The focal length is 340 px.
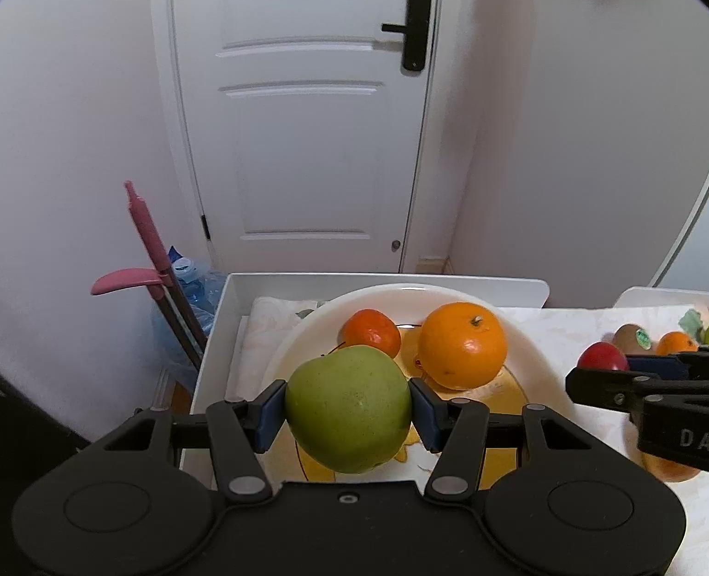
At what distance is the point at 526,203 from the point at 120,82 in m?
1.060

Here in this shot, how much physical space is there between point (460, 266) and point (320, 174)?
59.3 centimetres

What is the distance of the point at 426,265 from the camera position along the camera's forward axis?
138.9 cm

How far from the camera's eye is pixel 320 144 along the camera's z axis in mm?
1011

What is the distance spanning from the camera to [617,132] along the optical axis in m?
0.409

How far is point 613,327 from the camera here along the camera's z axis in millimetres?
277

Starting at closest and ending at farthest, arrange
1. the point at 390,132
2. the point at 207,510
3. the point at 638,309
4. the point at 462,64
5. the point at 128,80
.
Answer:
1. the point at 207,510
2. the point at 638,309
3. the point at 128,80
4. the point at 462,64
5. the point at 390,132

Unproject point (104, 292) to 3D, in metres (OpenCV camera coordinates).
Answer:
(-0.304, 0.000, 0.339)

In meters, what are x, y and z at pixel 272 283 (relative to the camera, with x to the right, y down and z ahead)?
(-0.061, -0.003, 0.253)

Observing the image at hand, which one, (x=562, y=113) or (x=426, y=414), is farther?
(x=562, y=113)

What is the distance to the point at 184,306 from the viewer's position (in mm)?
408

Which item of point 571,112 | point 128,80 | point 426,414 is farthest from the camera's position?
point 128,80

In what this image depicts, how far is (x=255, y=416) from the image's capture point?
0.102m

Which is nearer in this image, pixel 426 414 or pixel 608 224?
pixel 426 414

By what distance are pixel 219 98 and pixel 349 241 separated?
69.7 cm

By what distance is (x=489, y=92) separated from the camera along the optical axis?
0.866 m

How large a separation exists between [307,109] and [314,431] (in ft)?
3.311

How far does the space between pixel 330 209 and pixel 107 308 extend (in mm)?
789

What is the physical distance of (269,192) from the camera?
3.662ft

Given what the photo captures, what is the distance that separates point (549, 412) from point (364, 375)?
0.065 metres

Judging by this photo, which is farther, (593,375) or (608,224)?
(608,224)

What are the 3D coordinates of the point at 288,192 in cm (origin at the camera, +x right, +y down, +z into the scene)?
(-22.2, -32.7, 112.3)

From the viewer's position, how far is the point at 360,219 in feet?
4.008
